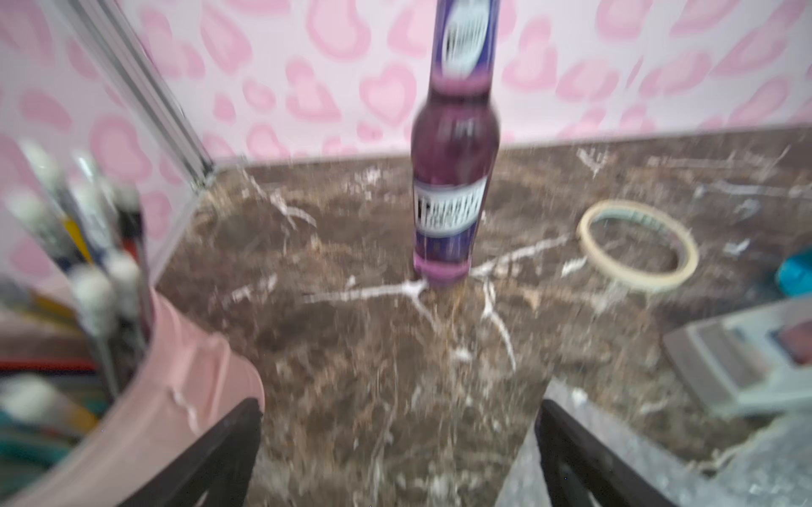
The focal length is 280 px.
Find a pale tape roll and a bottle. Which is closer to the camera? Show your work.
Pale tape roll: pixel (624, 210), depth ≈ 28.8 cm
Bottle: pixel (455, 131), depth ≈ 15.0 cm
Compare the depths: 15.0 < 28.8
Closer: bottle
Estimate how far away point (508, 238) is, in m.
0.285
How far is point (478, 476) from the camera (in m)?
0.177
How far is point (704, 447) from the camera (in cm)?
17.9
